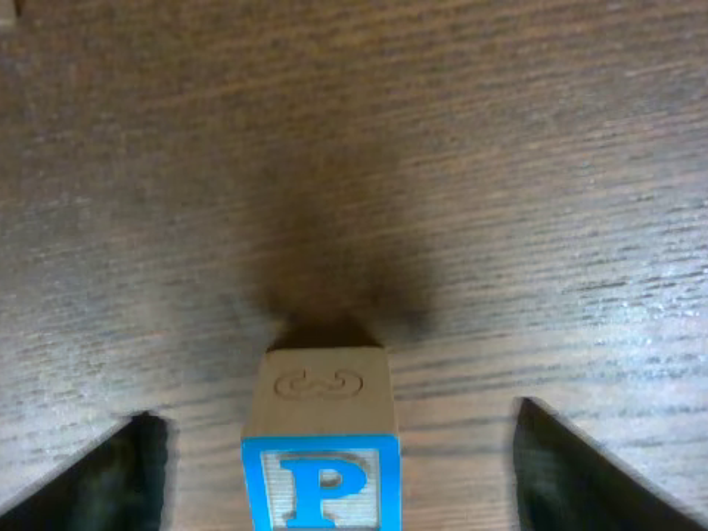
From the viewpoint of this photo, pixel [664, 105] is 3.9 inches away.
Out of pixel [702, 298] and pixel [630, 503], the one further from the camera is pixel [702, 298].
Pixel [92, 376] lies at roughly 4.7 inches from the camera.
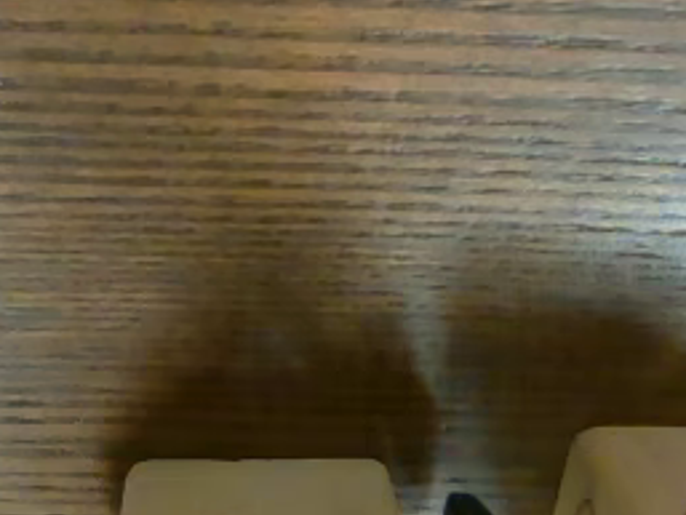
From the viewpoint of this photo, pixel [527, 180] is 3.4 inches away.
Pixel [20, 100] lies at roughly 3.0 inches from the camera.
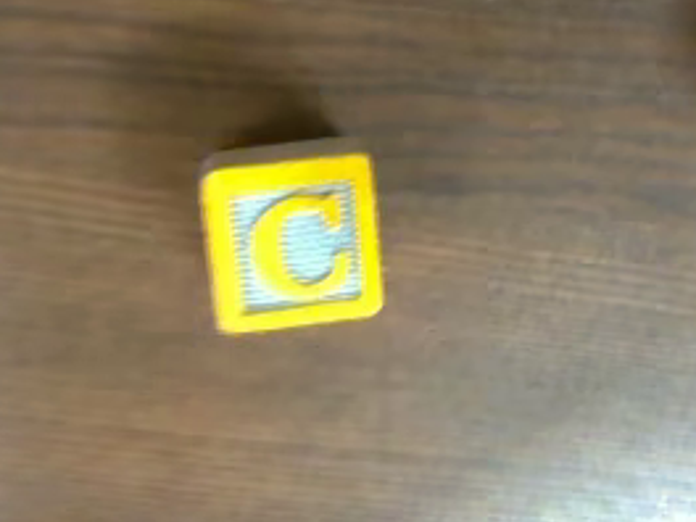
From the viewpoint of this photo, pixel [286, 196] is 6.0 inches away.
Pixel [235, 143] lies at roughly 7.1 inches from the camera.
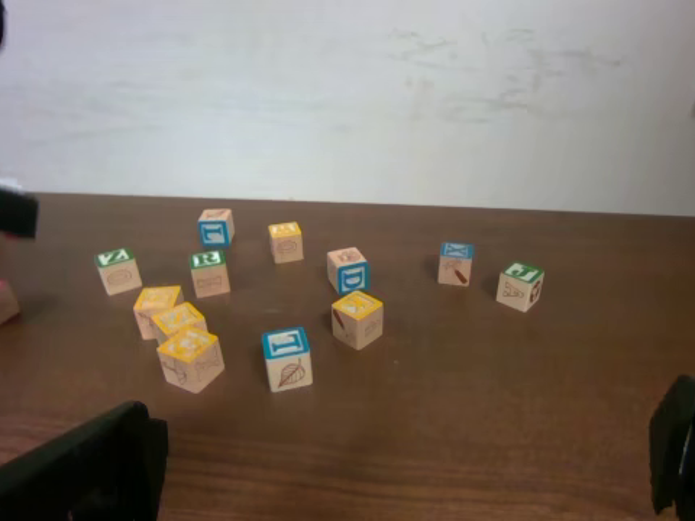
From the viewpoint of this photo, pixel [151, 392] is 13.5 inches away.
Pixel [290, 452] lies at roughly 11.6 inches from the camera.
